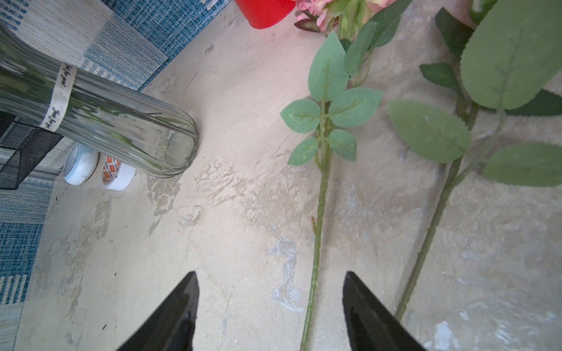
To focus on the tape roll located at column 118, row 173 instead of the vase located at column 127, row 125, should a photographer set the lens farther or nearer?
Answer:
farther
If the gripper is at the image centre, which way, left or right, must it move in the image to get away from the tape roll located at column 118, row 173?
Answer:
right
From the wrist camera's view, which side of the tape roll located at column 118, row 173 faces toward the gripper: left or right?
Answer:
right
